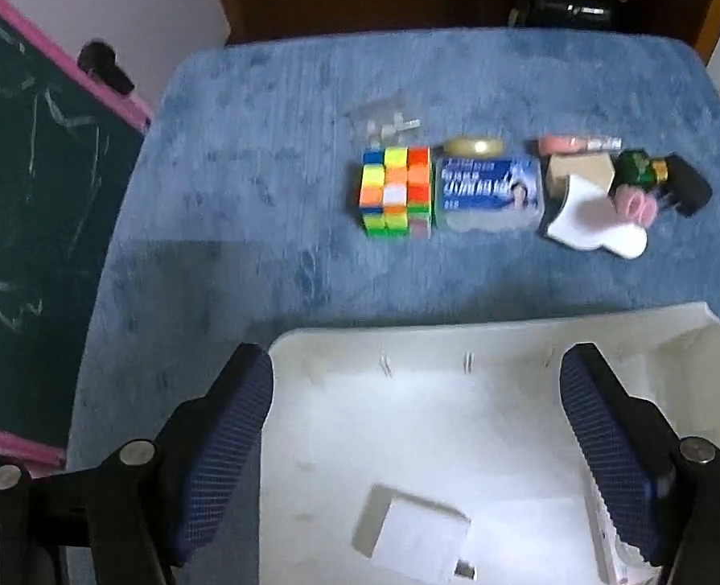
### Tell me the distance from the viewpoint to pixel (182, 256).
426 mm.

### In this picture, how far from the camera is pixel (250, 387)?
107 mm.

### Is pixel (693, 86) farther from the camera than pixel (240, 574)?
Yes.

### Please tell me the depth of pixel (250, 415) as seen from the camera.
108 mm.

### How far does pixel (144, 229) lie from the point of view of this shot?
445 mm.

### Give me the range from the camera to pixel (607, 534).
274 mm.

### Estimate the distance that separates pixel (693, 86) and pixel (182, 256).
548 mm.

